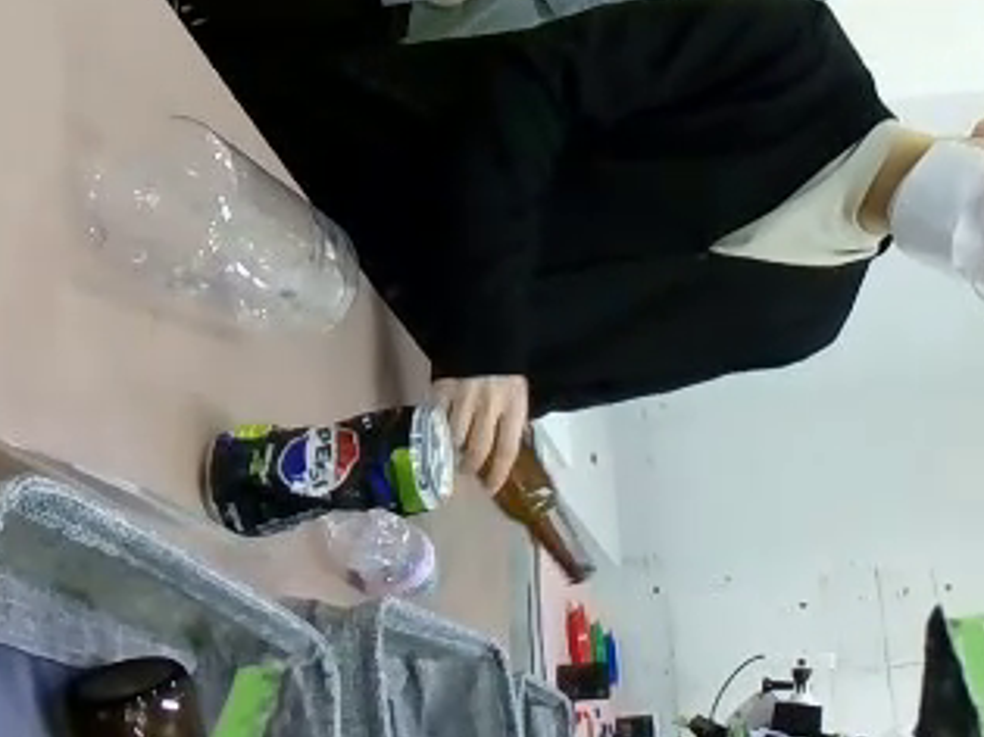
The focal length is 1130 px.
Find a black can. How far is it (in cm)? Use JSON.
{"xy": [332, 466], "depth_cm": 58.7}
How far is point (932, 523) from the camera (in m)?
3.74
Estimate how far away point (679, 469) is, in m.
4.06
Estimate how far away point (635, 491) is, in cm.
406.1
